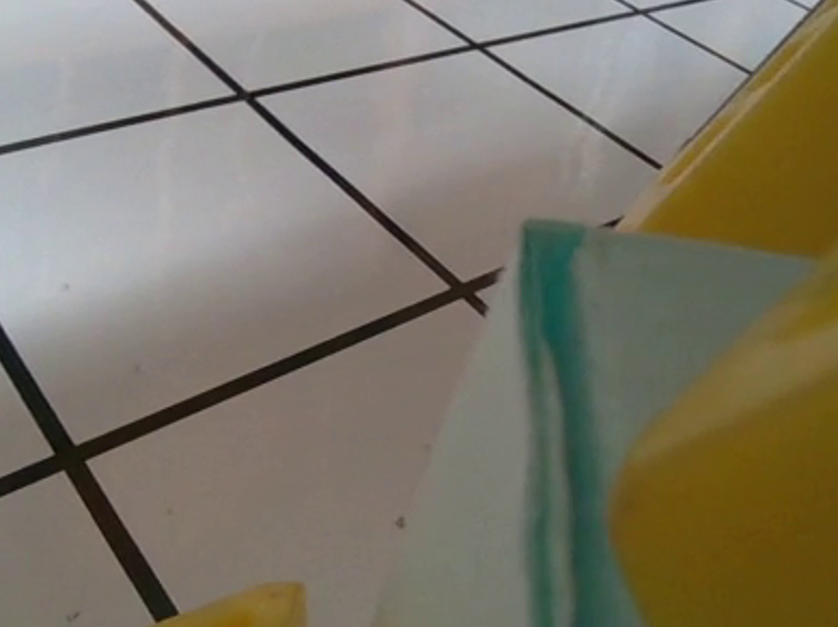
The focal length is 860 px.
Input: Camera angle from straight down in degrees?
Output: 49
